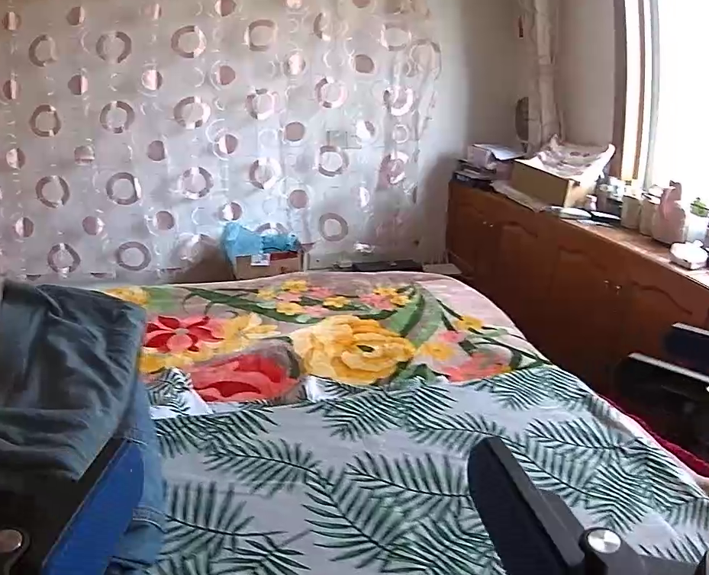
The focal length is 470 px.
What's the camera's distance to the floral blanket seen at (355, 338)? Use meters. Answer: The depth is 1.185 m.
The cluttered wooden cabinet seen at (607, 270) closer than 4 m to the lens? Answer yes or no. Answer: Yes
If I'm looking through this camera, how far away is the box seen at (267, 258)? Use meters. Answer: The camera is 1.994 m from the box seen at (267, 258).
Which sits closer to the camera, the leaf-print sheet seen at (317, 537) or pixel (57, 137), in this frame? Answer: The leaf-print sheet seen at (317, 537), it seems.
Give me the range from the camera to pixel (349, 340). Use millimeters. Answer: That's 1172 mm.
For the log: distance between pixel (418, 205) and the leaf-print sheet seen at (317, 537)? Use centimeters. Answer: I'd say 214.3 cm.
